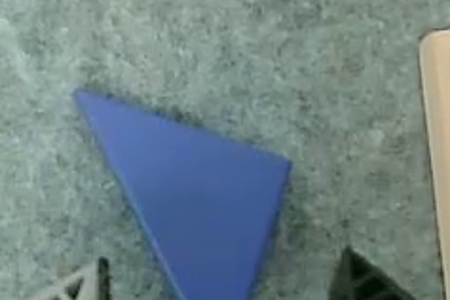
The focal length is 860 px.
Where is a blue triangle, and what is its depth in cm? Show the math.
Position in the image: (194, 207)
Opposite edges: (147, 236), (289, 163)
Size in pixels = √((289 - 147)² + (236 - 163)²) = 160 px
Actual size ≈ 3.3 cm
Distance = focal length · actual size / size in pixels = 860 · 3.3 / 160 = 17.7 cm
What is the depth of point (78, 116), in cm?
18.6
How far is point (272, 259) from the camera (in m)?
0.185
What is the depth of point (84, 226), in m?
0.181
